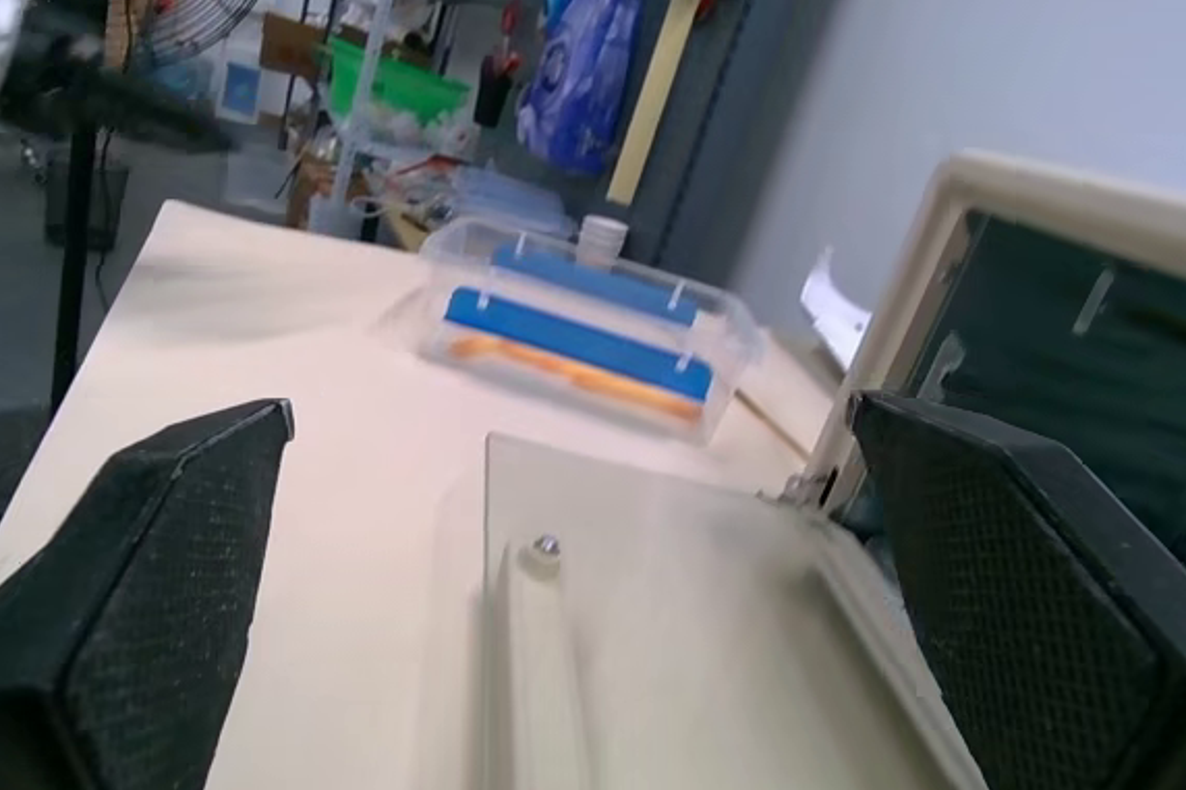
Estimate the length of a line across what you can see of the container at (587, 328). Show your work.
Actual size ≈ 18.0 cm
Opposite edges: (431, 280), (740, 377)
Apparent size = √((740 - 431)² + (377 - 280)²) = 324 px
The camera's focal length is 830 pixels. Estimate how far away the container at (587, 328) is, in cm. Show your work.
Distance = focal length × actual size / apparent size = 830 × 18.0 / 324 = 46.1 cm
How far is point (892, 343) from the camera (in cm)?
32.6
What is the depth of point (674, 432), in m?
0.476
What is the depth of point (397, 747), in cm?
21.8
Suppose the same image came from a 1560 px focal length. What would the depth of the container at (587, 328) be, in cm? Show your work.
Distance = focal length × actual size / apparent size = 1560 × 18.0 / 324 = 86.7 cm
